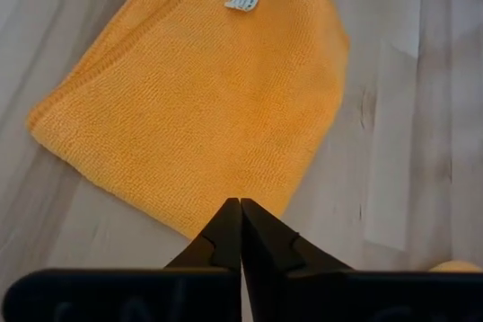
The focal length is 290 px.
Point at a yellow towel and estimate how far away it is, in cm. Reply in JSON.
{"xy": [186, 116], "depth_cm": 18.8}
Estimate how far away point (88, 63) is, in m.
0.176
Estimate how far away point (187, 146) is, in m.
0.184
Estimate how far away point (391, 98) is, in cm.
25.9
